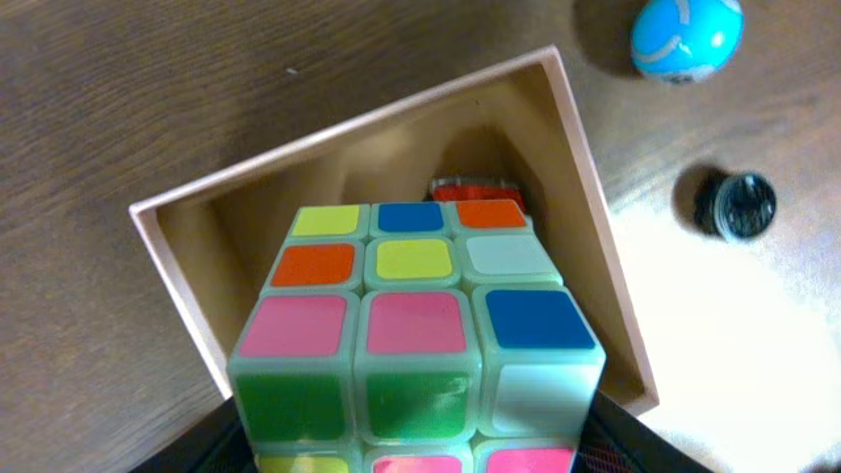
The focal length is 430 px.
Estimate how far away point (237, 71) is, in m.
0.255
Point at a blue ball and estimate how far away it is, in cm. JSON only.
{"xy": [687, 30], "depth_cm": 25.0}
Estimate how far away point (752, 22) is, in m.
0.315
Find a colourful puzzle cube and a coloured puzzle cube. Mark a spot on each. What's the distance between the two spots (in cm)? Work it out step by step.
Colourful puzzle cube: at (418, 356), depth ≈ 6.3 cm
Coloured puzzle cube: at (293, 352), depth ≈ 6.4 cm
Gap across the image ≈ 1.9 cm
Depth gap = 6.4 - 6.3 = 0.1 cm
Distance = √(gap across the image² + depth gap²) = √(1.9² + 0.1²) = 1.9 cm
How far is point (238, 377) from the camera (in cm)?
6.3
